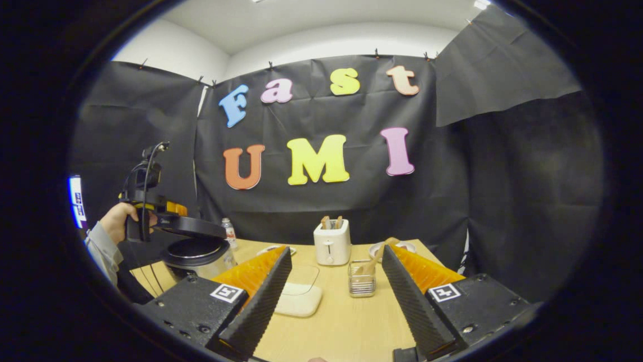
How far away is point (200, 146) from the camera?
1097 millimetres

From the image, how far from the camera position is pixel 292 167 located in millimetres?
1066

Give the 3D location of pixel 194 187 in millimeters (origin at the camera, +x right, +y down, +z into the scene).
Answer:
(-926, 56, 1065)

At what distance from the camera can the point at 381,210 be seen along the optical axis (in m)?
0.97

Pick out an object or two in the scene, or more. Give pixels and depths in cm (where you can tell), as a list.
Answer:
- wooden counter [334, 332]
- rice cooker [197, 253]
- white lidded container [298, 298]: 40.1 cm
- plate [409, 247]
- toaster [332, 243]: 63.4 cm

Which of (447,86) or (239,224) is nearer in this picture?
(447,86)

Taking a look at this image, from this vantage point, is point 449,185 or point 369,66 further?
point 369,66

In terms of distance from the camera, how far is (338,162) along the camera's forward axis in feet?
3.38

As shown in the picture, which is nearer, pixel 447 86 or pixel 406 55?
pixel 447 86

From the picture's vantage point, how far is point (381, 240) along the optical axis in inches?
38.44

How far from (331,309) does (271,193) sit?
0.83 meters

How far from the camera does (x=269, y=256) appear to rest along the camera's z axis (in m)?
0.12

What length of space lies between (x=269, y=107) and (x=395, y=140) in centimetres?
85.4

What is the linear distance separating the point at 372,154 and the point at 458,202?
633mm

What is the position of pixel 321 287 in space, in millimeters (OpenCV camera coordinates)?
(-6, 388, 489)

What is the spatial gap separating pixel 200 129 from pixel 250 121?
441 millimetres

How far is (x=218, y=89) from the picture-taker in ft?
3.79

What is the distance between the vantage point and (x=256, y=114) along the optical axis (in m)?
1.11
